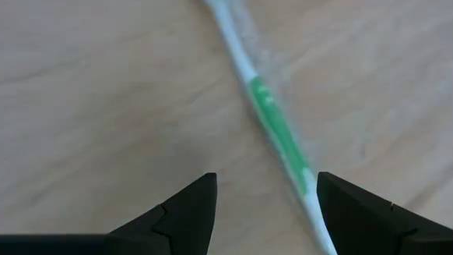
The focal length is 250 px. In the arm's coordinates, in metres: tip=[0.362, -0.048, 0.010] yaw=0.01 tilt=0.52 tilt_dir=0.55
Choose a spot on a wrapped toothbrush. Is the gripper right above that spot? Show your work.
Wrapped toothbrush: pixel (268, 118)
Spot straight below the gripper: (249, 173)
Offset right in the image ≈ 0.010 m
Offset up in the image ≈ 0.027 m
Image right, in the arm's axes = (cos(yaw), sin(yaw)) = (cos(0.01), sin(0.01)) = (1.000, 0.010)
Image up, in the arm's axes = (-sin(yaw), cos(yaw)) = (-0.010, 1.000)
Move = offset right * image right + offset up * image up = 0.010 * (1.000, 0.010) + 0.027 * (-0.010, 1.000) = (0.010, 0.027) m
Goal = tip + move = (0.362, -0.048) + (0.010, 0.027) = (0.372, -0.021) m
Distance to move = sqrt(0.010^2 + 0.027^2) = 0.029 m
Lined up (within 0.02 m)? 0.029 >= 0.02, so no
